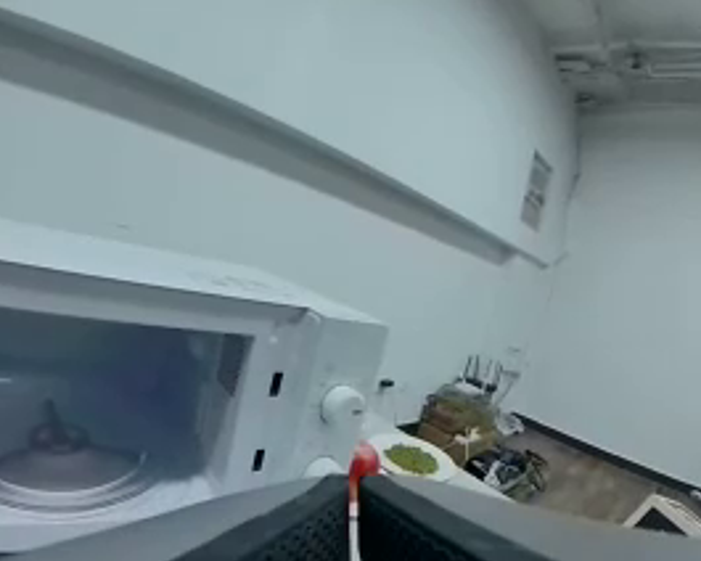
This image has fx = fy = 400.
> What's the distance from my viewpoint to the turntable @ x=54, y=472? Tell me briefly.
The depth of the turntable @ x=54, y=472 is 0.30 m.
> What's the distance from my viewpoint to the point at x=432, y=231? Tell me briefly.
The depth of the point at x=432, y=231 is 2.21 m.
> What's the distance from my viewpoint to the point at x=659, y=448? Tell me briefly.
The depth of the point at x=659, y=448 is 2.39 m.
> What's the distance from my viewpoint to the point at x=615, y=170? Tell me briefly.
The depth of the point at x=615, y=170 is 2.90 m.
